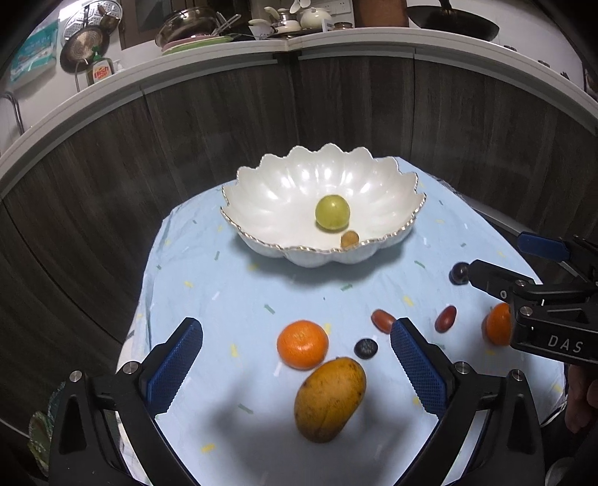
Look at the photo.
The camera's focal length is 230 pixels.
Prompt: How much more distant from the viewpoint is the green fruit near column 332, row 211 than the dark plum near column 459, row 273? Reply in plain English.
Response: The depth of the green fruit near column 332, row 211 exceeds that of the dark plum near column 459, row 273 by 3 inches.

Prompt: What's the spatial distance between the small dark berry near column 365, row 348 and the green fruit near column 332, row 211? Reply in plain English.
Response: Straight-line distance, the small dark berry near column 365, row 348 to the green fruit near column 332, row 211: 7 inches.

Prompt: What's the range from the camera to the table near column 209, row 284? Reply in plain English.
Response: The table near column 209, row 284 has a depth from the camera of 11 inches.

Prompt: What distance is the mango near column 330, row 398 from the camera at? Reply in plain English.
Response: The depth of the mango near column 330, row 398 is 6 inches.

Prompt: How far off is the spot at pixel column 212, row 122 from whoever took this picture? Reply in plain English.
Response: Judging by eye, the spot at pixel column 212, row 122 is 18 inches from the camera.

